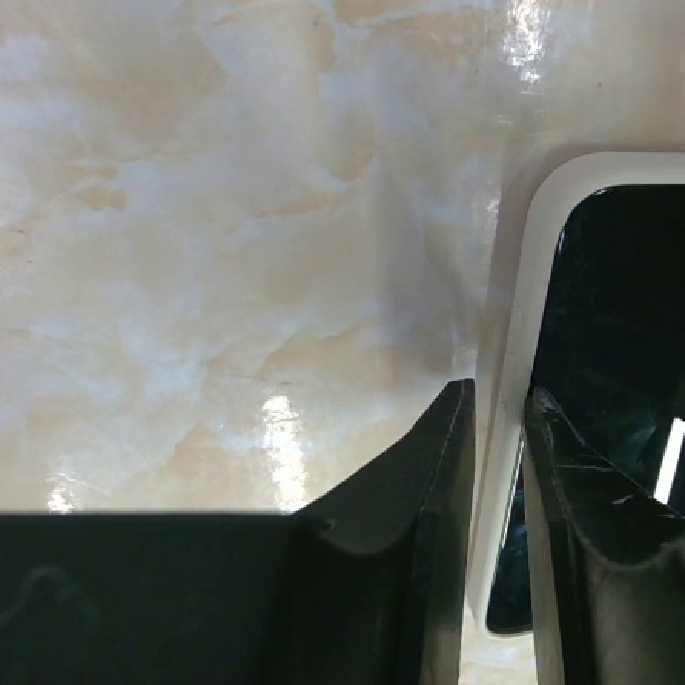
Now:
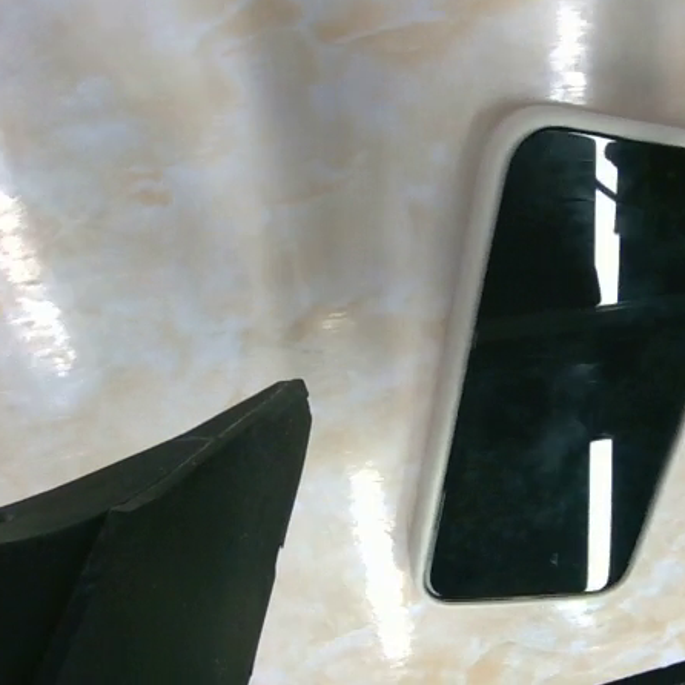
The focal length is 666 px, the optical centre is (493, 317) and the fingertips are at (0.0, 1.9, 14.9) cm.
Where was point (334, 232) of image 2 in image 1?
[333, 252]
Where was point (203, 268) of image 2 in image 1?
[164, 286]
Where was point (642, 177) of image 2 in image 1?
out of view
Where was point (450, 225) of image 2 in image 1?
[479, 252]
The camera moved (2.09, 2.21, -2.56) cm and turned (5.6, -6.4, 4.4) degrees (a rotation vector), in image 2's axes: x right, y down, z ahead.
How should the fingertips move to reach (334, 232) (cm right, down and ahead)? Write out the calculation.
Match in image 1: (333, 252)
Lens distortion: small
Corrected for the turn = (333, 252) rotated by (-5.6, 6.4, -4.4) degrees = (408, 327)
Disparity in y = 327 - 232 = 95 px
Pixels from centre = 327 - 317 = 10 px
Depth = (focal length · move down - pixels from centre · move ahead) / disparity = (666 · 2.21 - 10 · (-2.56)) / 95 = (1471.86 - (-25.6)) / 95 = 1497.46 / 95 = 15.8 cm
Right of the camera = (x - centre x) · depth / focal length = (334 - 493) · 15.8 / 666 = -3.8 cm
Down from the camera = (y - centre y) · depth / focal length = (232 - 317) · 15.8 / 666 = -2.0 cm
Offset = (right, down, depth) - fingertips = (-3.8, -2.0, 15.8) - (0.0, 1.9, 14.9) = (-3.8, -3.9, 0.9) cm
Between the fingers? no
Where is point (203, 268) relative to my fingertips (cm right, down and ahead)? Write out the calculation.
Match in image 1: (164, 286)
Lens distortion: small
Corrected for the turn = (164, 286) rotated by (-5.6, 6.4, -4.4) degrees = (253, 373)
Disparity in y = 373 - 268 = 105 px
Pixels from centre = 373 - 317 = 56 px
Depth = (focal length · move down - pixels from centre · move ahead) / disparity = (666 · 2.21 - 56 · (-2.56)) / 105 = (1471.86 - (-143.36)) / 105 = 1615.22 / 105 = 15.4 cm
Right of the camera = (x - centre x) · depth / focal length = (203 - 493) · 15.4 / 666 = -6.7 cm
Down from the camera = (y - centre y) · depth / focal length = (268 - 317) · 15.4 / 666 = -1.1 cm
Offset = (right, down, depth) - fingertips = (-6.7, -1.1, 15.4) - (0.0, 1.9, 14.9) = (-6.7, -3.0, 0.5) cm
Between the fingers? no
